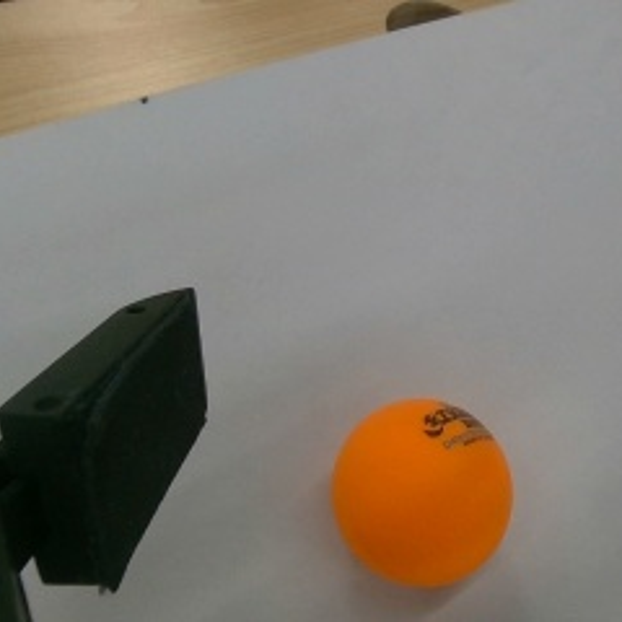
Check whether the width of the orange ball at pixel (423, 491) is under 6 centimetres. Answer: yes
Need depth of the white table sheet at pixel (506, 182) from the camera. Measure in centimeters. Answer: 20.8 centimetres
